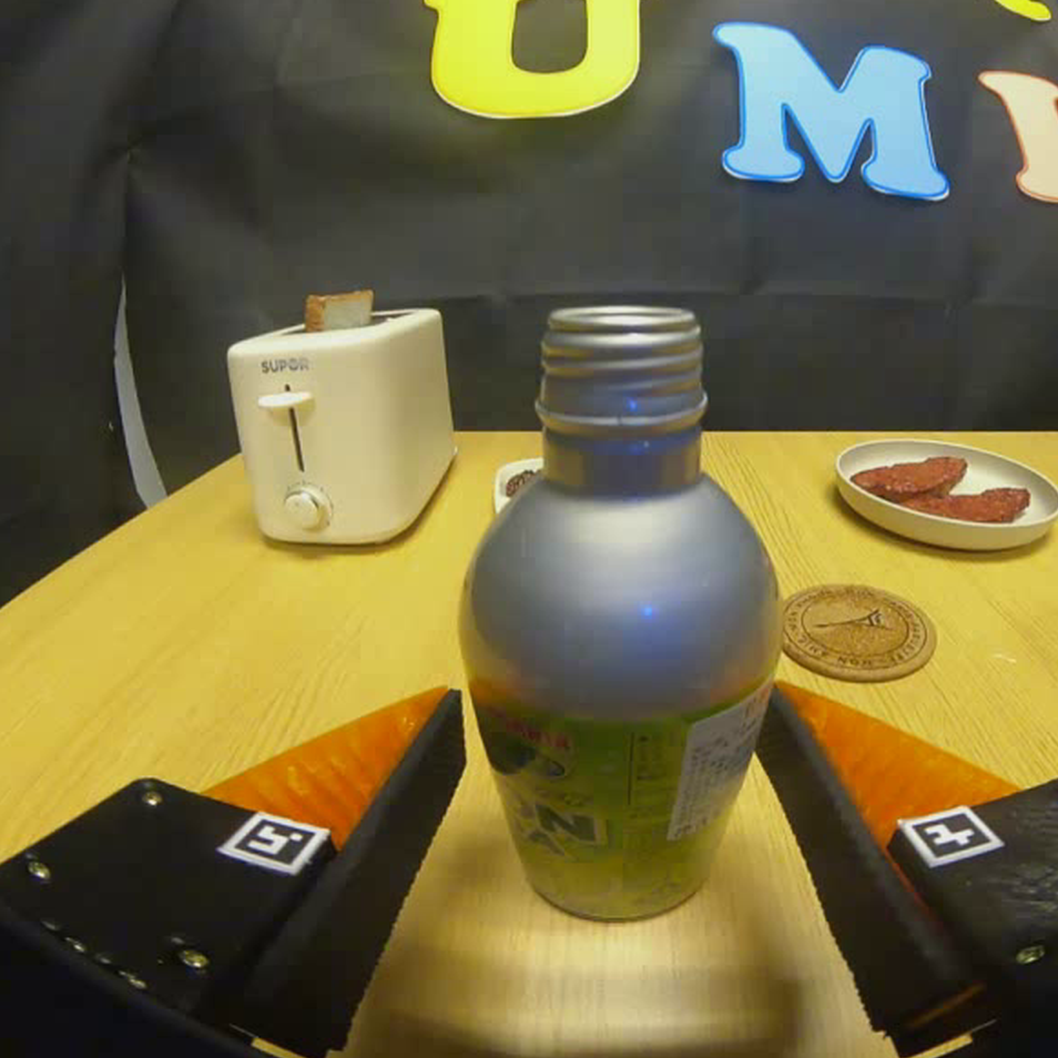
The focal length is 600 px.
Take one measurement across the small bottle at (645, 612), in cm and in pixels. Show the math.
Physical size ≈ 5.5 cm
Edge pixels: (461, 612), (780, 612)
Size in the image = 780 - 461 = 319 px
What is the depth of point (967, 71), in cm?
57.9
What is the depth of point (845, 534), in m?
0.369
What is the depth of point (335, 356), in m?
0.302
